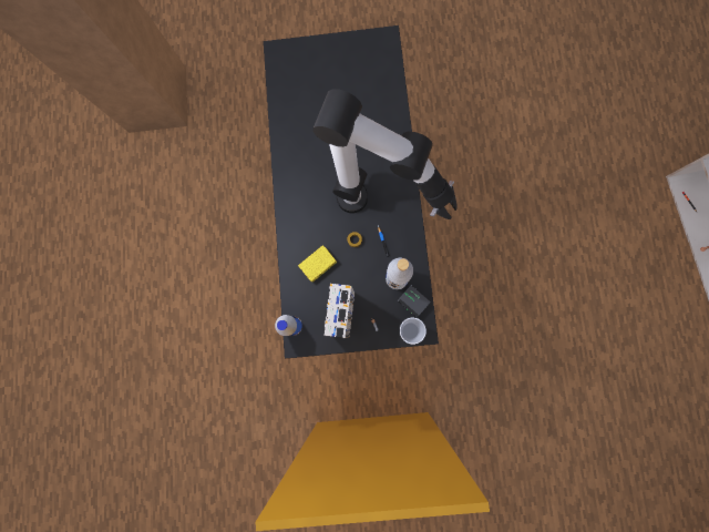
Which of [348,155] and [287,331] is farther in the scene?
[287,331]

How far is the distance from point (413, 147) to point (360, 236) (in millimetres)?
466

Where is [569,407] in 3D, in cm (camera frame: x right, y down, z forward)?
(101.4, 66.4, 196.9)

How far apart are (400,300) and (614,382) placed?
51.49 inches

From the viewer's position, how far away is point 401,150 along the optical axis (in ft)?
3.265

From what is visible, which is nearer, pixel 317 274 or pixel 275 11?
pixel 317 274

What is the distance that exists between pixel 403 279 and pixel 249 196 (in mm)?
1276

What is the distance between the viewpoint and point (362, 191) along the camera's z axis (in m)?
1.431

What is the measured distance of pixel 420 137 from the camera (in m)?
1.017

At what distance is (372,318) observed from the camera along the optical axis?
1387 mm

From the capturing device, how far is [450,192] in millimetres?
1143

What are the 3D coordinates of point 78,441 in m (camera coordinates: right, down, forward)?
(-1.352, 0.859, 2.047)

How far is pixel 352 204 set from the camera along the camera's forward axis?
1.425 meters

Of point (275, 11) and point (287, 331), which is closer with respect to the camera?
point (287, 331)

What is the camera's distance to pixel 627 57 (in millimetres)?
2226

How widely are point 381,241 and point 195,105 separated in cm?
152.0

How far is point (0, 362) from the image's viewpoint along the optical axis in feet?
6.971
